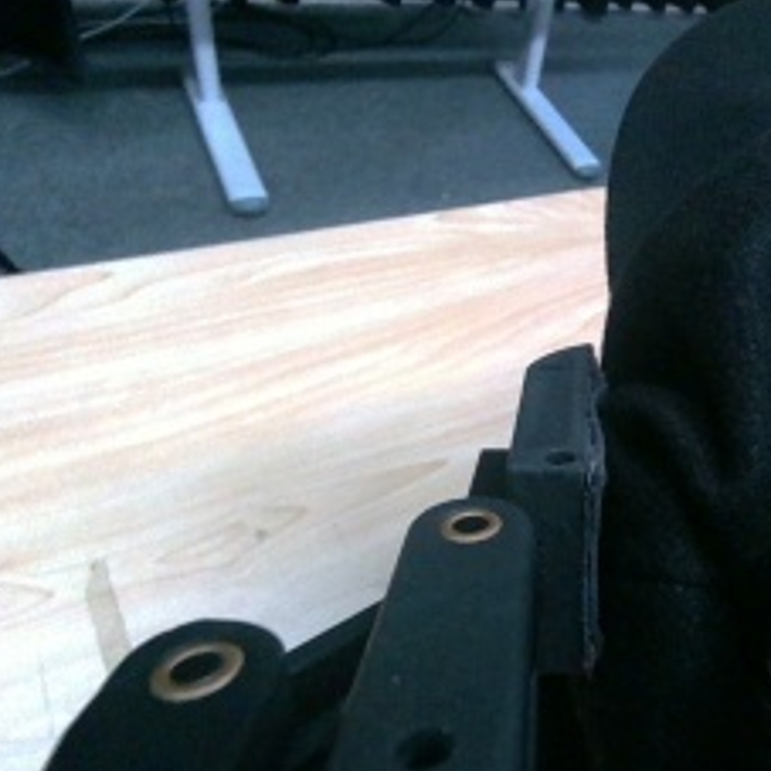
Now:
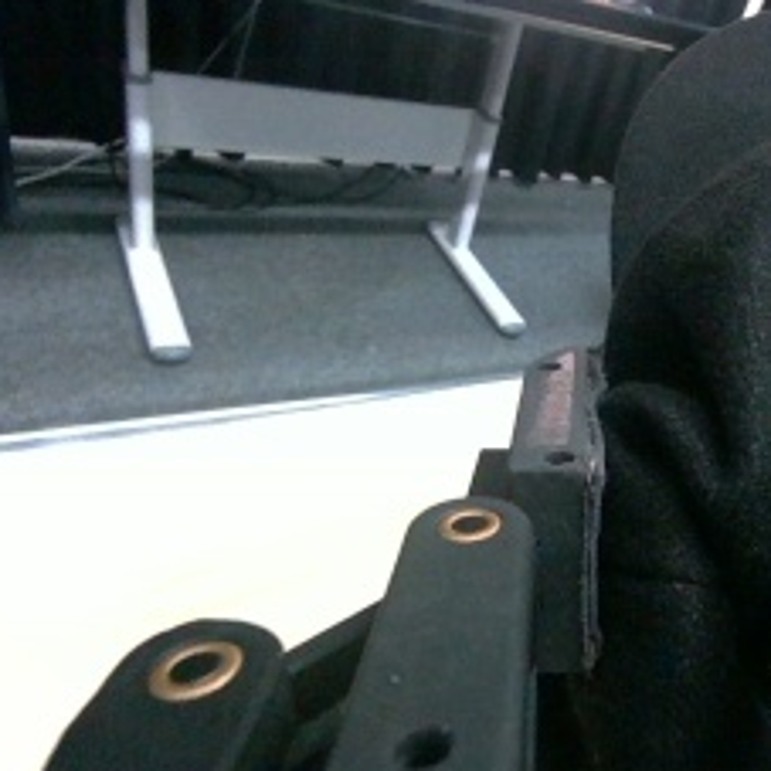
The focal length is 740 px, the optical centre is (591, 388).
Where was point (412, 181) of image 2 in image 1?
[474, 19]
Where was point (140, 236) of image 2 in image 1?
[207, 88]
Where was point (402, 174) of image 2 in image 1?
[463, 12]
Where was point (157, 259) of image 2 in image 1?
[226, 112]
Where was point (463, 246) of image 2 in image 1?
[532, 86]
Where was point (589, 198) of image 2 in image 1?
[661, 30]
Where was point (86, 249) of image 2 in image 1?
[156, 104]
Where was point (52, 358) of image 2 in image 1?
[139, 214]
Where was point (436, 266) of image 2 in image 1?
[505, 109]
